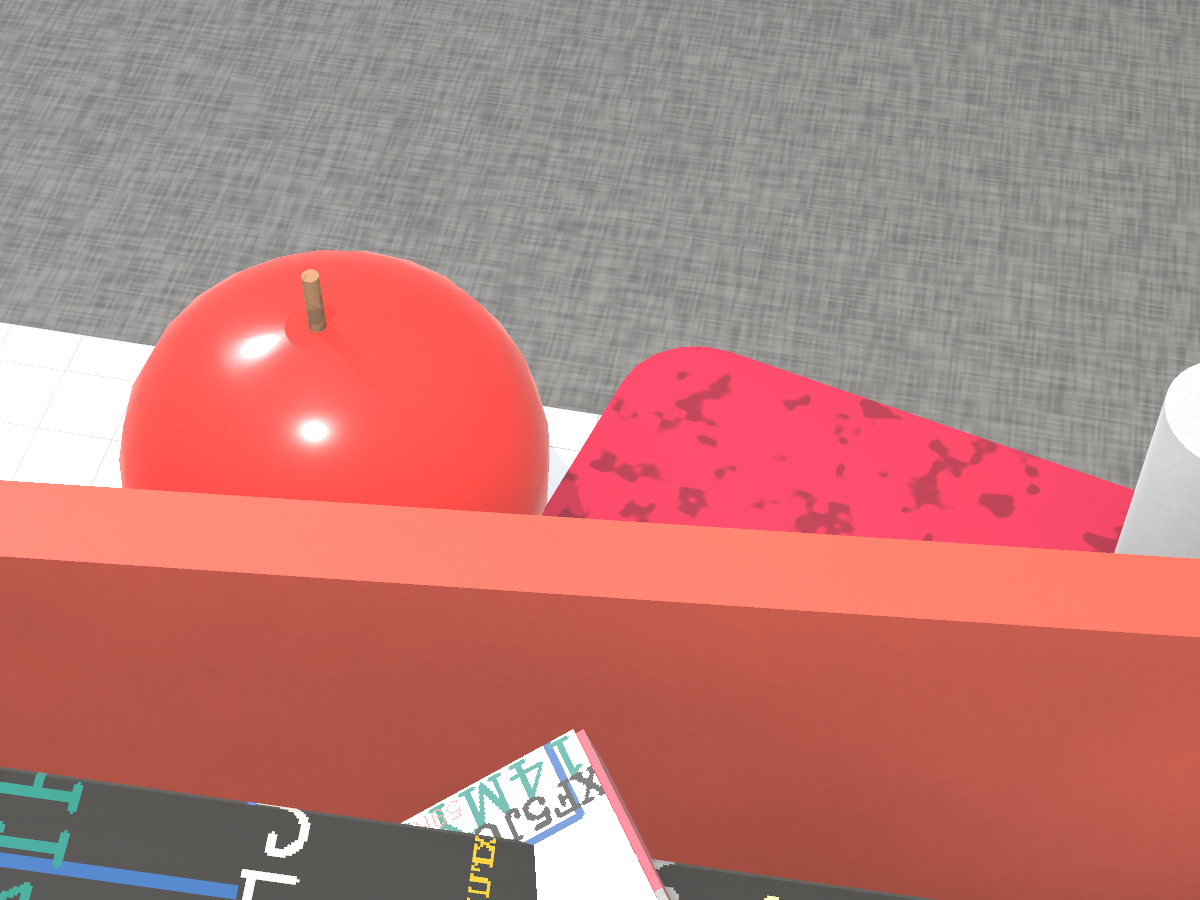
distance between point <1035, 743> and point <621, 775> (cm) = 5.5
point <1035, 743> z distance from camera (cm) = 26.0
point <37, 874> or point <601, 526> in front = point <37, 874>
depth to point <821, 898> (cm) = 22.7
camera depth of point <340, 329> (cm) = 29.1
point-to-point distance point <340, 329>–point <37, 874> (cm) = 10.0
spatial distance point <601, 526> to point <486, 764> (cm) = 4.4
point <486, 764> range from camera (cm) = 27.6
